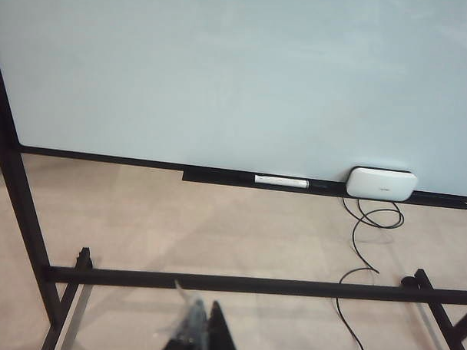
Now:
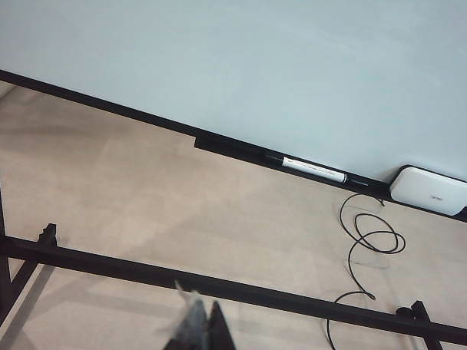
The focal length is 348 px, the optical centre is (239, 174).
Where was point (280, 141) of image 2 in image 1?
[250, 164]
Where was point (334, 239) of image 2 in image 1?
[339, 222]
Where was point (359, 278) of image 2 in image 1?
[364, 255]
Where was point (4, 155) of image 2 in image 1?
[36, 192]
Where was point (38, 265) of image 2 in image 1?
[79, 285]
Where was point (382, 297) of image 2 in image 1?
[387, 269]
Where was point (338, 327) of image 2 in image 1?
[347, 302]
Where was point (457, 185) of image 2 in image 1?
[400, 176]
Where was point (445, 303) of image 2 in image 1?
[449, 267]
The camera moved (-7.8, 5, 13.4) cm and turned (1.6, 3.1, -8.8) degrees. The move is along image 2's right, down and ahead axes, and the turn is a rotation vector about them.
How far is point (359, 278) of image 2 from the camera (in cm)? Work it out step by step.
Match in image 1: (364, 255)
Lens distortion: small
With the camera's turn undone = (364, 255) rotated by (-1.6, -3.1, 8.8) degrees = (330, 280)
Parallax in x = 330 − 359 = -29 px
Pixels from centre = 330 − 239 = 91 px
Depth = (focal length × move right − pixels from centre × move ahead) / parallax = (348 × (-7.8) − 91 × 13.4) / (-29) = (-2714.4 − 1219.4) / (-29) = -3933.8 / (-29) = 135.6 cm
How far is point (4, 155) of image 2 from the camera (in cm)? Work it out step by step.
Match in image 1: (36, 192)
Lens distortion: small
With the camera's turn undone = (36, 192) rotated by (-1.6, -3.1, 8.8) degrees = (9, 169)
Parallax in y = 169 − 155 = 14 px
Pixels from centre = 169 − 174 = -5 px
Depth = (focal length × move down − pixels from centre × move ahead) / parallax = (348 × 5 − (-5) × 13.4) / 14 = (1740 − (-67)) / 14 = 1807 / 14 = 129.1 cm
